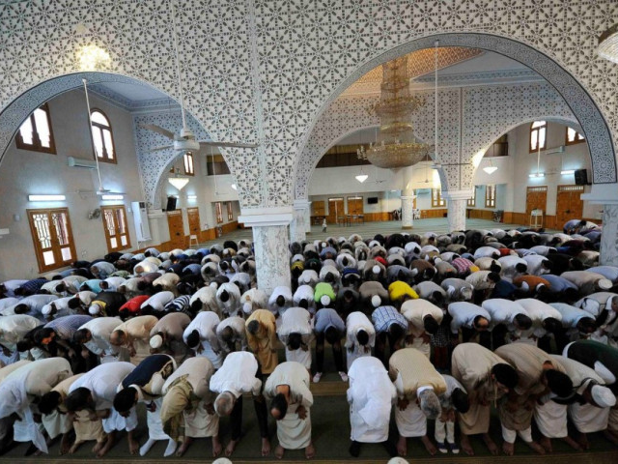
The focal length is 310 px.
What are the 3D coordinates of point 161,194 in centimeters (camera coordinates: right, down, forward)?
(-496, -125, 1023)

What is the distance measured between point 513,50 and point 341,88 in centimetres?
225

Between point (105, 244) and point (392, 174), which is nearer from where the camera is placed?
point (105, 244)

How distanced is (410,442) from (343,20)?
4.61 meters

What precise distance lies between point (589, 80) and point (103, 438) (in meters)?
6.53

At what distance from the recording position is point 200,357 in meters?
2.70

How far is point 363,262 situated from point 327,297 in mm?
2148

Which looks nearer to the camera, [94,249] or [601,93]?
[601,93]

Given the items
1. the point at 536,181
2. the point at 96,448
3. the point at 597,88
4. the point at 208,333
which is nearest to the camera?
the point at 96,448

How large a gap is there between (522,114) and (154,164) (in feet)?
35.3

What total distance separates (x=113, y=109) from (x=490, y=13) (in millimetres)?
9112

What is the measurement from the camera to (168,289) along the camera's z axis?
506 centimetres

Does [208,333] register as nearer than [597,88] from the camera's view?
Yes

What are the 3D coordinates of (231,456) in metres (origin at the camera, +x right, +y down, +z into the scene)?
(-0.62, 1.78, 2.42)

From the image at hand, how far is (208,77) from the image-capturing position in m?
4.07

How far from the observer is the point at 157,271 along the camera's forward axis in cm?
606

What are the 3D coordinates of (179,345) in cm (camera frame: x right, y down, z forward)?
(-145, 126, 338)

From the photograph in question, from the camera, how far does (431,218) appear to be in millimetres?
17264

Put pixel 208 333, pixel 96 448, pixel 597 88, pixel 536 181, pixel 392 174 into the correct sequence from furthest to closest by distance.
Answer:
pixel 392 174
pixel 536 181
pixel 597 88
pixel 208 333
pixel 96 448

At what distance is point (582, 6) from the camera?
12.3ft

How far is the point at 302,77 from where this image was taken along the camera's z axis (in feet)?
13.2

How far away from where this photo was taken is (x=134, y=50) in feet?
13.2

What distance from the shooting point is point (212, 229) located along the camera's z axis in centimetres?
1465
